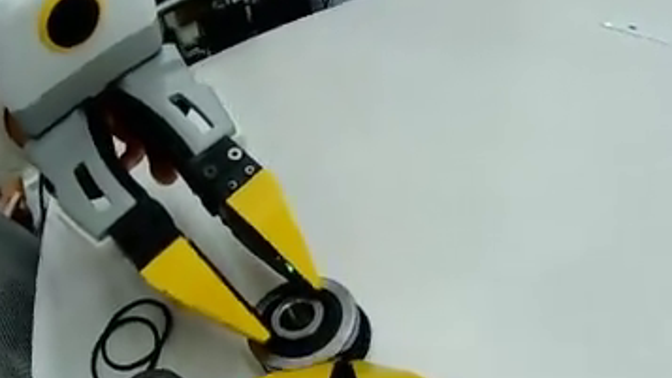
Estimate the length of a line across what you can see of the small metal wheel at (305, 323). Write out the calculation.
Actual span ≈ 3.4 cm
Opposite edges: (267, 329), (364, 315)
Apparent span = √((364 - 267)² + (329 - 315)²) = 98 px
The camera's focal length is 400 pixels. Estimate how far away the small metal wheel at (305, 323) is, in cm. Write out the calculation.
Distance from the camera = focal length × actual span / apparent span = 400 × 3.4 / 98 = 13.9 cm
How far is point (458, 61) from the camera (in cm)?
33.4
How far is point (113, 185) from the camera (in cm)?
14.0
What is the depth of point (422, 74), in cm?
32.7
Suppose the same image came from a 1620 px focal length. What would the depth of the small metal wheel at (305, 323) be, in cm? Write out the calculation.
Distance from the camera = focal length × actual span / apparent span = 1620 × 3.4 / 98 = 56.2 cm
